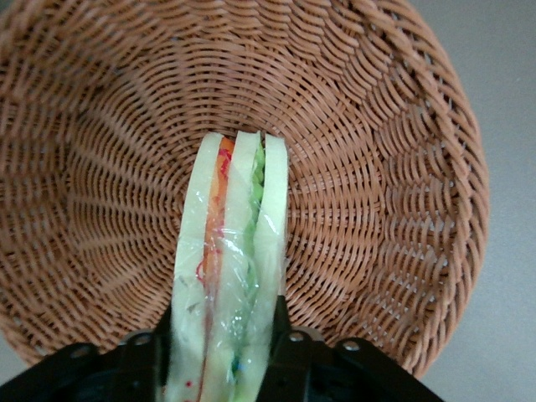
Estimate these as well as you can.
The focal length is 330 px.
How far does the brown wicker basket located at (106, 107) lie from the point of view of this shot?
20.8 centimeters.
